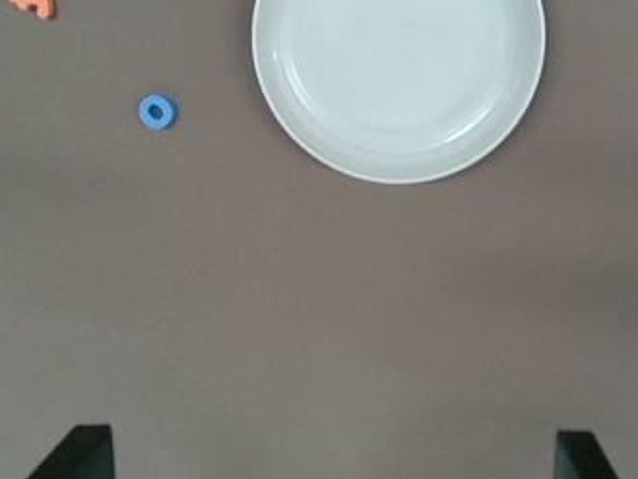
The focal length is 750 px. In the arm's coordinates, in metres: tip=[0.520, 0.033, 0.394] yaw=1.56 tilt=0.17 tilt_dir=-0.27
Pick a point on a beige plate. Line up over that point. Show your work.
Beige plate: at (398, 35)
Spot straight below the gripper: (394, 102)
Offset right in the image ≈ 0.003 m
Offset up in the image ≈ 0.048 m
Image right, in the arm's axes = (cos(yaw), sin(yaw)) = (cos(1.56), sin(1.56)) = (0.011, 1.000)
Image up, in the arm's axes = (-sin(yaw), cos(yaw)) = (-1.000, 0.011)
Move = offset right · image right + offset up · image up = 0.003 · (0.011, 1.000) + 0.048 · (-1.000, 0.011) = (-0.048, 0.004) m
New position = tip + move = (0.520, 0.033) + (-0.048, 0.004) = (0.472, 0.037) m
Length of the move = √((-0.048)² + 0.004²) = 0.048 m
Already lined up (within 0.02 m)? 0.048 ≥ 0.02, so no
